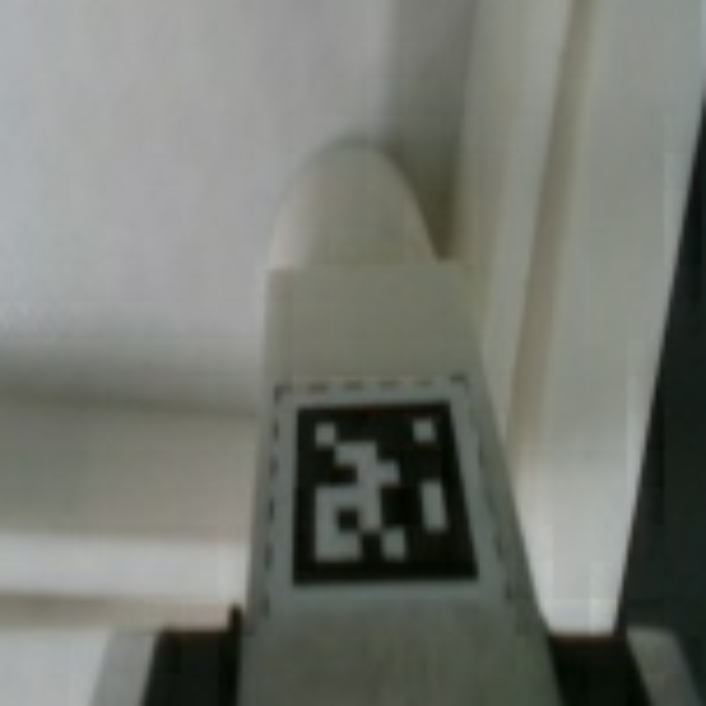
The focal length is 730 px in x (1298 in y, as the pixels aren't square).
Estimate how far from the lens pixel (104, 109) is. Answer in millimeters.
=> 133
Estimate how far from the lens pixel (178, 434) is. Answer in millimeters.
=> 146
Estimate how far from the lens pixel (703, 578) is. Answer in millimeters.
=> 183
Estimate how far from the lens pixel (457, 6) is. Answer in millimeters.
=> 136
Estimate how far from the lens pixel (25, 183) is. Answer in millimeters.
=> 135
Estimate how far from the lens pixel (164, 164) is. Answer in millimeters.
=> 137
